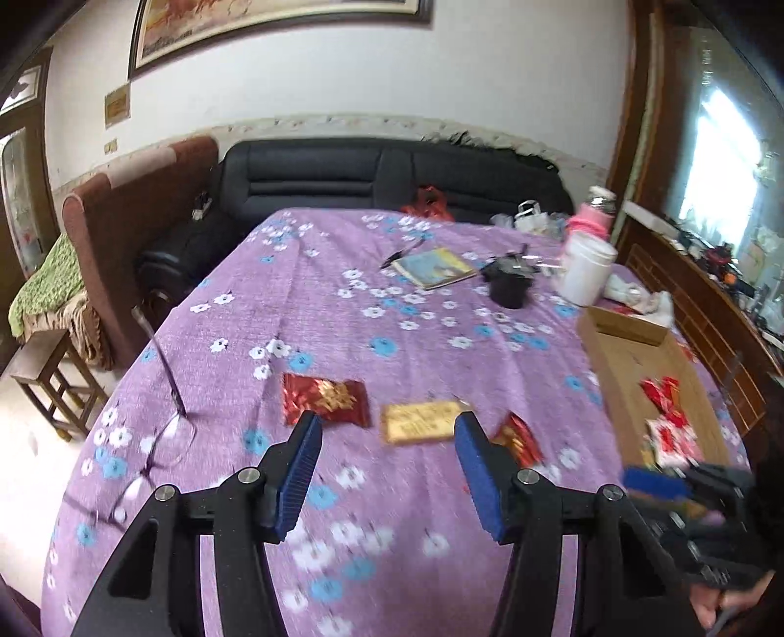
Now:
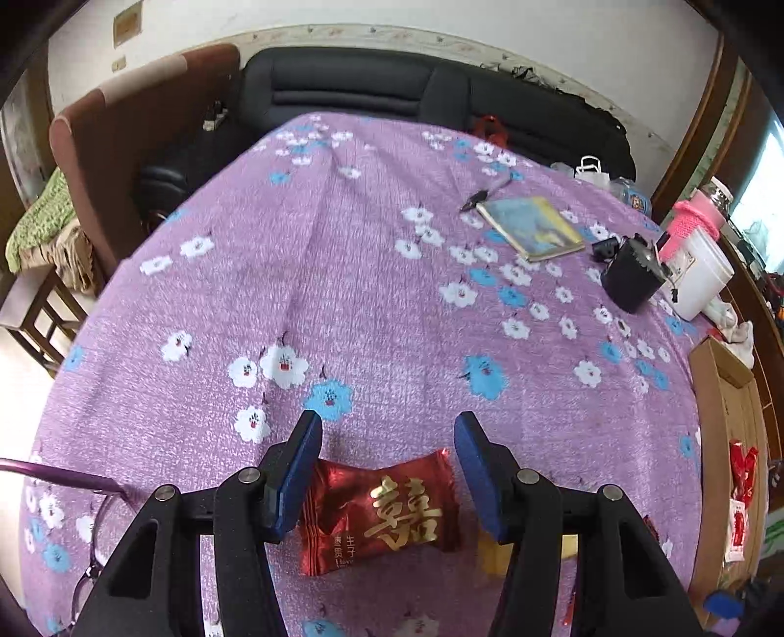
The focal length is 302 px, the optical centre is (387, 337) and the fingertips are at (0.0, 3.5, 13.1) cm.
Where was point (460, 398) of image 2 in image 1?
[369, 356]
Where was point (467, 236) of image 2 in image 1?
[383, 282]
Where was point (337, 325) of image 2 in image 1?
[305, 330]
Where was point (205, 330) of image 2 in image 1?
[235, 337]
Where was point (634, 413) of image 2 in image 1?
[504, 361]
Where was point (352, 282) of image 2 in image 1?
[312, 311]
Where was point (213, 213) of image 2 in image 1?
[231, 281]
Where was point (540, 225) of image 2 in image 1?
[439, 266]
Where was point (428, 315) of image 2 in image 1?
[353, 322]
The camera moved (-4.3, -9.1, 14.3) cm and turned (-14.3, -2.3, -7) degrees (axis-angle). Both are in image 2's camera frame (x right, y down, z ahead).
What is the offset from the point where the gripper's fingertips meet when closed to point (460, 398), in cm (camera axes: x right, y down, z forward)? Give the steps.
In image 1: (369, 356)
Lens distortion: small
Without the rotation = (369, 356) rotated by (14.3, 2.3, 7) degrees = (383, 279)
Disparity in y = 279 − 398 = -119 px
Pixels from centre = 279 − 337 = -58 px
Depth = (focal length × move down − pixels from centre × move ahead) ÷ disparity = (302 × (-9.1) − (-58) × 14.3) ÷ (-119) = (-2748.2 − (-829.4)) ÷ (-119) = -1918.8 ÷ (-119) = 16.1 cm
Right of the camera = (x − centre x) × depth ÷ focal length = (460 − 387) × 16.1 ÷ 302 = 3.9 cm
Down from the camera = (y − centre y) × depth ÷ focal length = (398 − 337) × 16.1 ÷ 302 = 3.3 cm
From the fingertips = (right, down, depth) − fingertips = (3.9, 3.3, 16.1) − (0.0, 3.5, 13.1) = (3.9, -0.2, 3.0) cm
If I closed now, would that point be between the fingertips? no
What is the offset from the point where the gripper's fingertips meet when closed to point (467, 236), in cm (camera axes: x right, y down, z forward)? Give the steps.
In image 1: (383, 282)
Lens distortion: too large to triangulate
Depth by eye ≈ 24.0 cm
Right of the camera ≈ 6.8 cm
Down from the camera ≈ -8.6 cm
From the fingertips = (right, down, depth) − fingertips = (6.8, -8.6, 24.0) − (0.0, 3.5, 13.1) = (6.8, -12.1, 10.9) cm
If I closed now, would that point be between the fingertips? no
